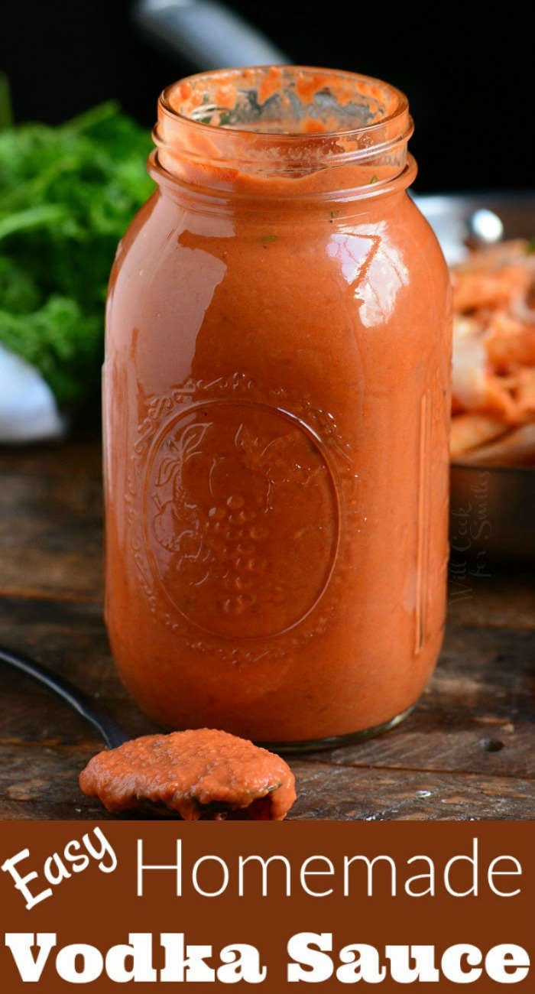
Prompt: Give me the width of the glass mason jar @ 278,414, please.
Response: Close to 92 millimeters.

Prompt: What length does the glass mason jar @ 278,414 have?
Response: I'd put the glass mason jar @ 278,414 at 181 millimeters.

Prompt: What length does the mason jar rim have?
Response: I make the mason jar rim about 67 millimeters.

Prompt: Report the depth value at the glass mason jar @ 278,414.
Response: It's roughly 517 millimeters from the lens.

